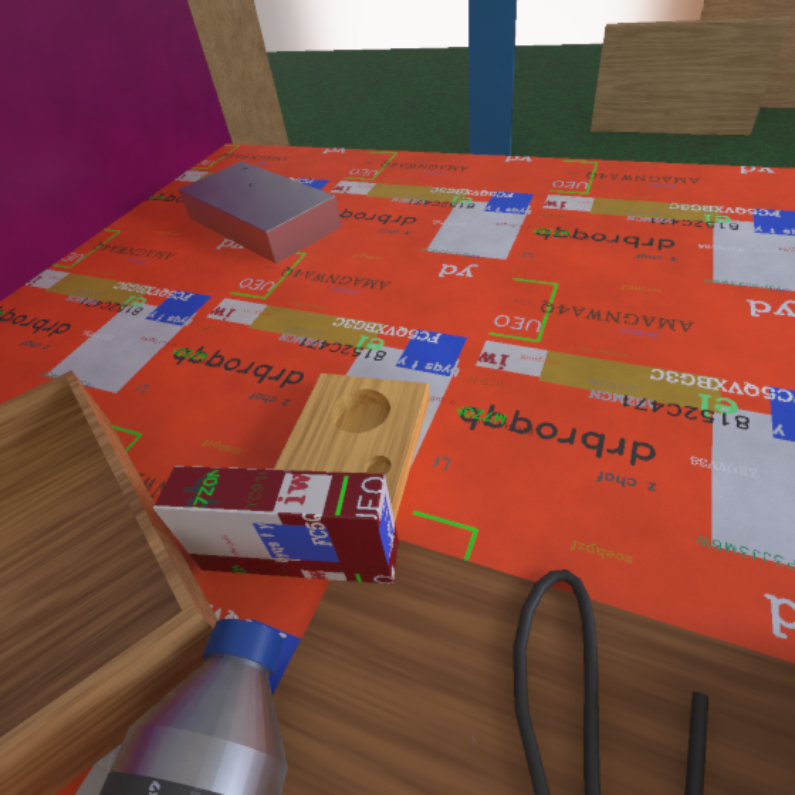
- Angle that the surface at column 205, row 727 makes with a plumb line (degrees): 56
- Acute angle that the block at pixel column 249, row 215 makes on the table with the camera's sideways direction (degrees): 45
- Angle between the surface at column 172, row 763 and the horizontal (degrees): 6
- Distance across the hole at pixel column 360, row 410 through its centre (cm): 3.7
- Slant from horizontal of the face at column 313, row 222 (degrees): 90
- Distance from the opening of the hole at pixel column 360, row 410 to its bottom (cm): 1.3
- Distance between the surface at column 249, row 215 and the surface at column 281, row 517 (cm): 36.2
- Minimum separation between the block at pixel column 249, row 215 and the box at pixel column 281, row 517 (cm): 28.1
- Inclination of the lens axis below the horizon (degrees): 45
